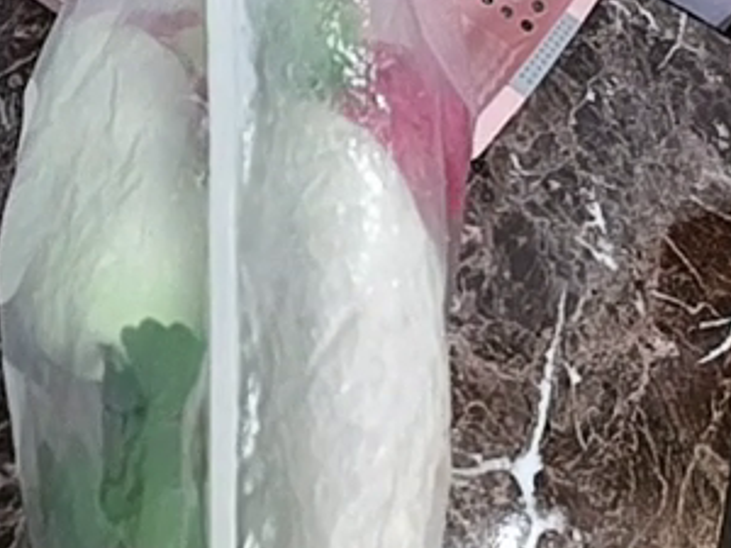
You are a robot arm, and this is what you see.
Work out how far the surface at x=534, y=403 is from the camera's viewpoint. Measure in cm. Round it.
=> 38 cm
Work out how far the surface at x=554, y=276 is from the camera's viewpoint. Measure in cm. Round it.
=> 43 cm
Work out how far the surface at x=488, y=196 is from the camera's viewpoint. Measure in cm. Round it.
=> 44 cm
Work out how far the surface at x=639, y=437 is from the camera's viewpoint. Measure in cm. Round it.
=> 39 cm
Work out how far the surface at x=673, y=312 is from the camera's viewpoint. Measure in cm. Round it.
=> 44 cm
